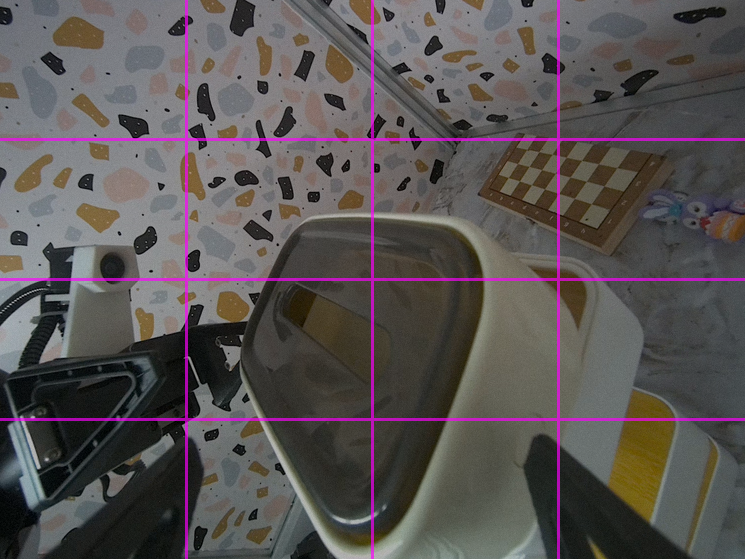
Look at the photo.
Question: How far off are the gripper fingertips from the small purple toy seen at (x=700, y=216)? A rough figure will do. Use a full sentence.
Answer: Measured from the fingertips, the small purple toy seen at (x=700, y=216) is 44 cm away.

